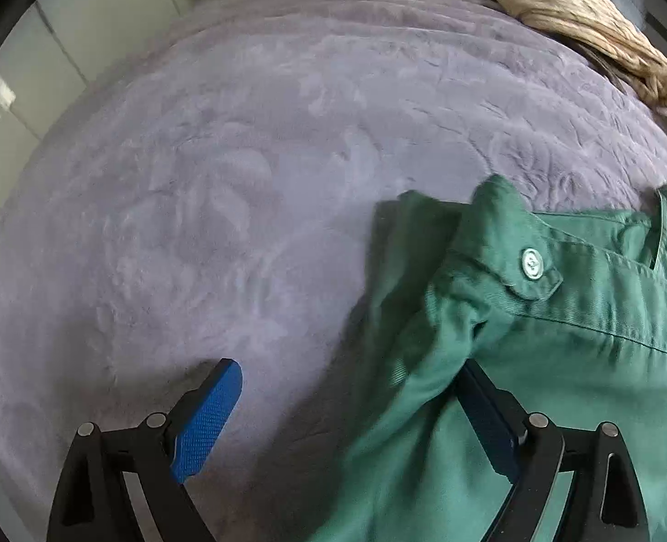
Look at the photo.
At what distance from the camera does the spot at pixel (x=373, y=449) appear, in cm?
Its depth is about 9.0 cm.

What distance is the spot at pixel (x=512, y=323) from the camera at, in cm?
The spot at pixel (x=512, y=323) sits about 10.1 cm away.

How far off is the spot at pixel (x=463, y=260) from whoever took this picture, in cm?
Around 10.0 cm.

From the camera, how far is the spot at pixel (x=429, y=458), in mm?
Roughly 86 mm.

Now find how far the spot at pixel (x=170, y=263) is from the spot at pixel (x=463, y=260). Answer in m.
The distance is about 0.135 m.

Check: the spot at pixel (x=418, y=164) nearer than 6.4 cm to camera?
no

